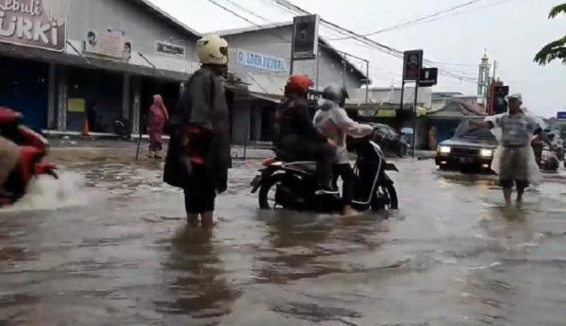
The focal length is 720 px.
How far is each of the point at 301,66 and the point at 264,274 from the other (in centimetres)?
3919

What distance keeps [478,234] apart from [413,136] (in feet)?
87.0

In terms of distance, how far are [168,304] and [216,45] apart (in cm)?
274

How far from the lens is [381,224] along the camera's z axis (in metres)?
7.34

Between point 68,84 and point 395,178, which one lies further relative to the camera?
point 68,84

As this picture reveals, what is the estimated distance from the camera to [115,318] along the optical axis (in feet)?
11.0

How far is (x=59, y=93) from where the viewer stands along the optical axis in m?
28.1

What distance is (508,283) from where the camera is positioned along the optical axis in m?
4.54

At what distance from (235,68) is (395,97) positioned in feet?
51.2

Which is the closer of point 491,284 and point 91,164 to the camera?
point 491,284

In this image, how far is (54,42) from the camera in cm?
2566

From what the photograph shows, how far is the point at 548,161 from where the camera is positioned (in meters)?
24.4

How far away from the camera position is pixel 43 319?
329 centimetres

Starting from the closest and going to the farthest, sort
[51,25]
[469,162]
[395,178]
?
1. [395,178]
2. [469,162]
3. [51,25]

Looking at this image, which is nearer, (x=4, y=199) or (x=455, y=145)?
(x=4, y=199)

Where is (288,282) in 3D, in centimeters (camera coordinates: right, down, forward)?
(3, 72, 432)

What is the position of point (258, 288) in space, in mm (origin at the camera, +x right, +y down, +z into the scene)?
(-143, 719, 4113)

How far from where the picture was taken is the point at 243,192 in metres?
10.2

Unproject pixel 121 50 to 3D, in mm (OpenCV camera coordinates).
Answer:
(-6434, -4465, 28531)

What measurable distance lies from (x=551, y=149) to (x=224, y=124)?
61.7ft

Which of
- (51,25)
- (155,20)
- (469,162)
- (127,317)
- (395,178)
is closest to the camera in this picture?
(127,317)

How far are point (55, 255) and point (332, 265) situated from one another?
1.88 metres

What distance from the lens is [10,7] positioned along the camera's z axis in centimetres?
2398
